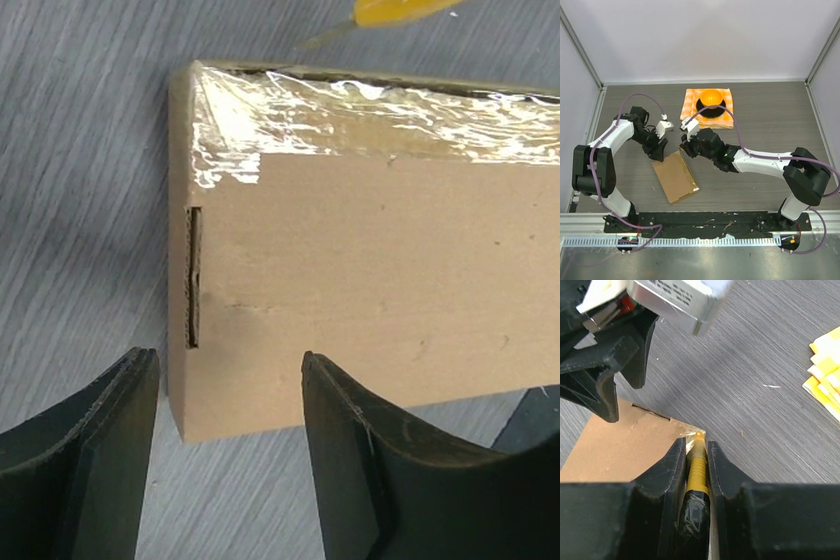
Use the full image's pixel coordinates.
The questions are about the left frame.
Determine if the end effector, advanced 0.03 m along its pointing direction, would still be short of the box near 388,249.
yes
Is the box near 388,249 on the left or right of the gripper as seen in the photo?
right
